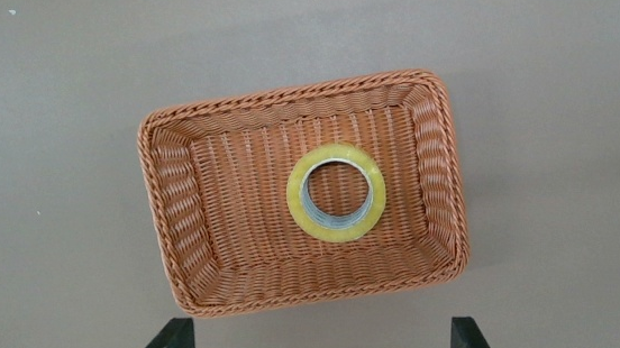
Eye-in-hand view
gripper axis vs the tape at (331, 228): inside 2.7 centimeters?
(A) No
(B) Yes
(A)
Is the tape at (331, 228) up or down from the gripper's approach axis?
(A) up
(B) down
(B)
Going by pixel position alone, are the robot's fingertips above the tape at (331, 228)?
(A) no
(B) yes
(A)
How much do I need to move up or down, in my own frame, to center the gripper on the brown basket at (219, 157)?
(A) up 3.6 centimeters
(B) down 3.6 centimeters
(A)
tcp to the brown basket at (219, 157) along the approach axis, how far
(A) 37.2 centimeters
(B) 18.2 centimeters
(A)
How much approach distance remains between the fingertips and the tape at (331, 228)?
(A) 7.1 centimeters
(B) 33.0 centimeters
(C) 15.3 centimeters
(B)
